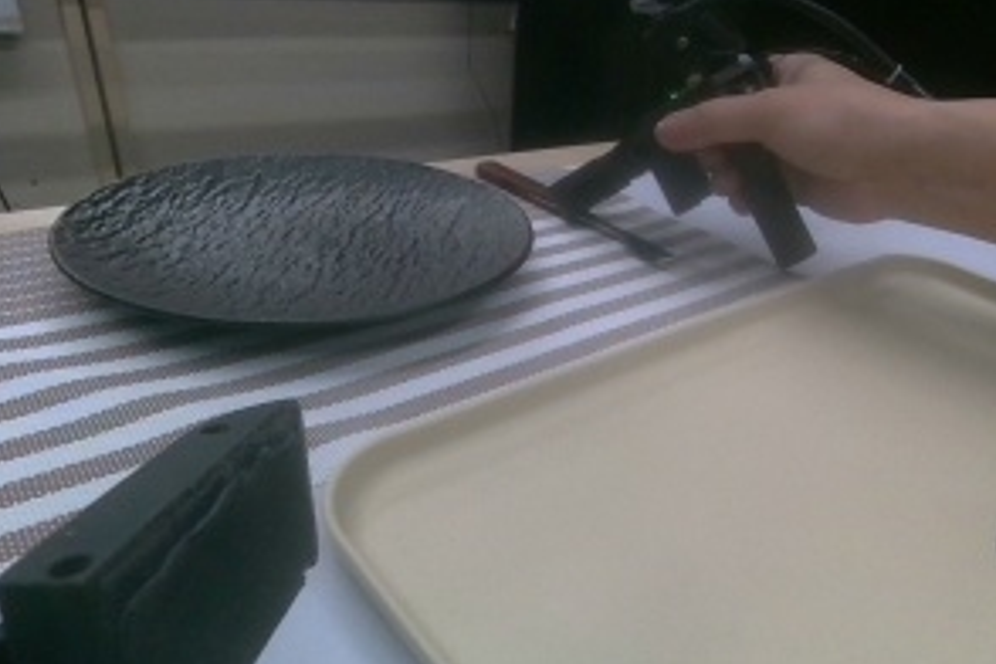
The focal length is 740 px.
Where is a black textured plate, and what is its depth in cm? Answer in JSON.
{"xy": [242, 238], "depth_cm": 35.9}
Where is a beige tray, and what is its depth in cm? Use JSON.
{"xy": [669, 547], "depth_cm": 22.0}
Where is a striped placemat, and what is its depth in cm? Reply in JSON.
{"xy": [35, 387], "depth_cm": 25.3}
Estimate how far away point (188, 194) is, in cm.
37.6
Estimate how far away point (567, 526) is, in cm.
22.3
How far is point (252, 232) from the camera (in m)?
0.365
